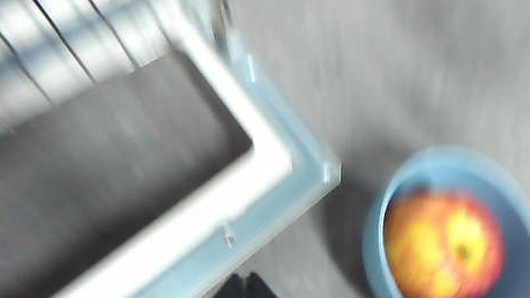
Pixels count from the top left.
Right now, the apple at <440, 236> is 227 millimeters from the gripper tips.
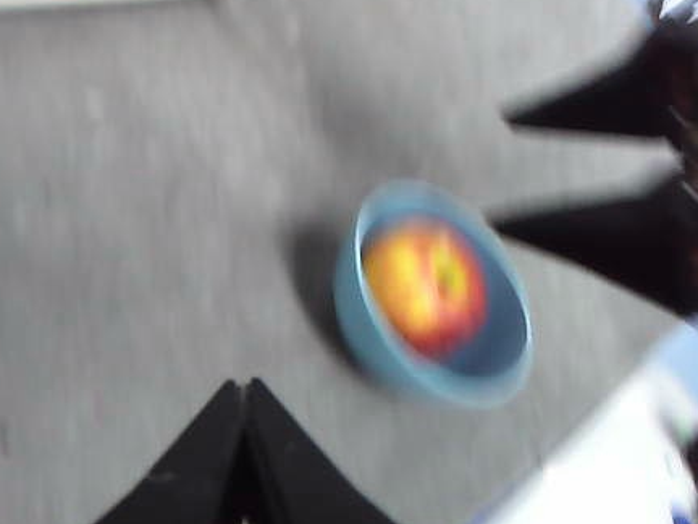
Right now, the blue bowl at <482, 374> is 317 millimeters from the gripper tips.
